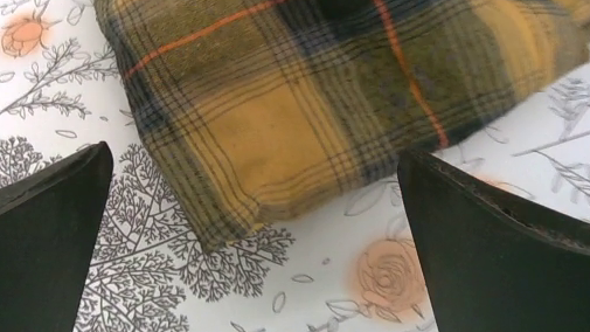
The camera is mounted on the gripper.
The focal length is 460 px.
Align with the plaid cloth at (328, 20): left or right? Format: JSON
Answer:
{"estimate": "right"}
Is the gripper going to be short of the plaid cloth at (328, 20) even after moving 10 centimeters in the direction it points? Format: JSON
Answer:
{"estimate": false}
